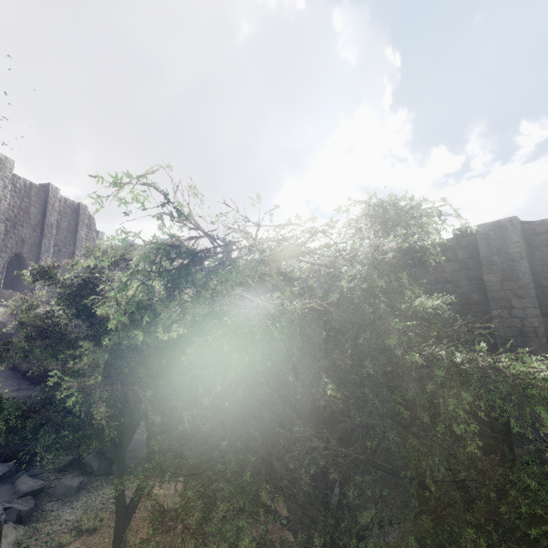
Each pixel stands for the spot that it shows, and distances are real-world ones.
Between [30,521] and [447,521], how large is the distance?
16.2m

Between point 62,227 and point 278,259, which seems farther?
point 62,227

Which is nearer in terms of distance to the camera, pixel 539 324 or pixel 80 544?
pixel 539 324

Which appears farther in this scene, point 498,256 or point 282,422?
point 498,256

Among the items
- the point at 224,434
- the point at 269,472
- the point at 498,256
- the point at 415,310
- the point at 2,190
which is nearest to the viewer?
the point at 224,434

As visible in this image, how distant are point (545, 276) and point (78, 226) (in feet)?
131

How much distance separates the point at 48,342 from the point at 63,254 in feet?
87.8

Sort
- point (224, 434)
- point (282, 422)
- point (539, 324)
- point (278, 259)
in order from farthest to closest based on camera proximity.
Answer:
point (539, 324), point (282, 422), point (224, 434), point (278, 259)

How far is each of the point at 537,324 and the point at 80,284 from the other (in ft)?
51.3

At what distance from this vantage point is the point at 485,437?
408 inches

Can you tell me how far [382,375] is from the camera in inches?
184

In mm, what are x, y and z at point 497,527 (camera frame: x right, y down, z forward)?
(3301, 3757, 4055)

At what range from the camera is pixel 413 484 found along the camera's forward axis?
14.5ft

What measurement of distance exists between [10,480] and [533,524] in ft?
67.2

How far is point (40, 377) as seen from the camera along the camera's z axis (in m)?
17.6

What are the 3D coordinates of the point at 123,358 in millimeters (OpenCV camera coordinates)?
(-3021, 1695, 5508)

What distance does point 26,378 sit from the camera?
692 inches

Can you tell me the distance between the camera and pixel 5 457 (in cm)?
1484

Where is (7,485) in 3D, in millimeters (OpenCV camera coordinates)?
(-12784, 10157, 13133)

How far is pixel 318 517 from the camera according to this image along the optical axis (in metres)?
4.94

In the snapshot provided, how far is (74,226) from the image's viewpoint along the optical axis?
3212 centimetres

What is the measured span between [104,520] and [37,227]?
27.2 m

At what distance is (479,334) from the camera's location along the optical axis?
10844 mm
